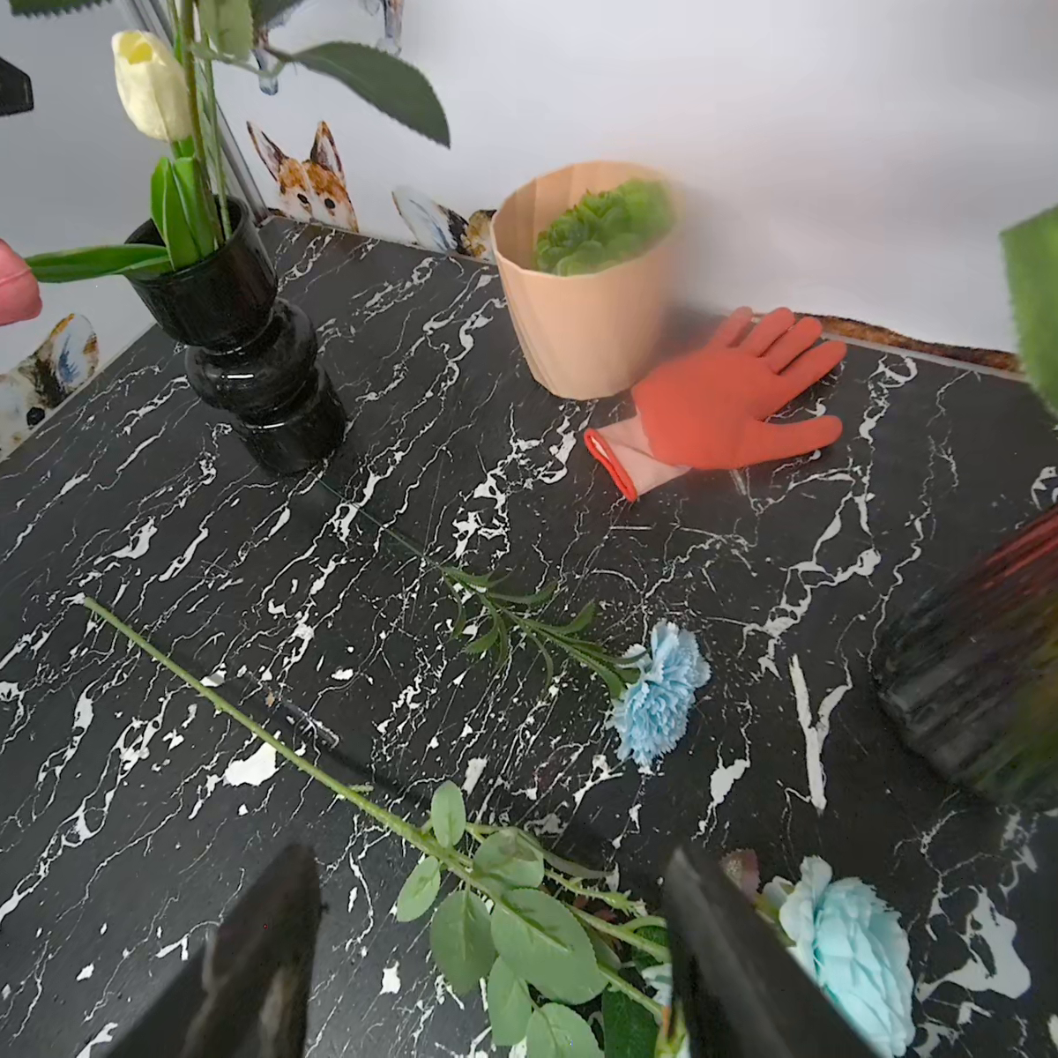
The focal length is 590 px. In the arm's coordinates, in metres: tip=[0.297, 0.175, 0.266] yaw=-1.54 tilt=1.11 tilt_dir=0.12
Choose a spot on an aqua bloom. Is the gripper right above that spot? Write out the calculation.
Aqua bloom: at (649, 714)
Going straight down, the gripper lands at: (584, 959)
Offset right in the picture ~ 0.042 m
Offset up in the picture ~ 0.097 m
Picture right, in the arm's axes = (cos(yaw), sin(yaw)) = (cos(-1.54), sin(-1.54)) = (0.031, -1.000)
Picture up, in the arm's axes = (-sin(yaw), cos(yaw)) = (1.000, 0.031)
Move = offset right * picture right + offset up * picture up = 0.042 * (0.031, -1.000) + 0.097 * (1.000, 0.031) = (0.098, -0.039) m
New position = tip + move = (0.297, 0.175) + (0.098, -0.039) = (0.395, 0.136) m
Distance to move = sqrt(0.098**2 + (-0.039)**2) = 0.105 m
Lined up (within 0.02 m)? 0.105 >= 0.02, so no
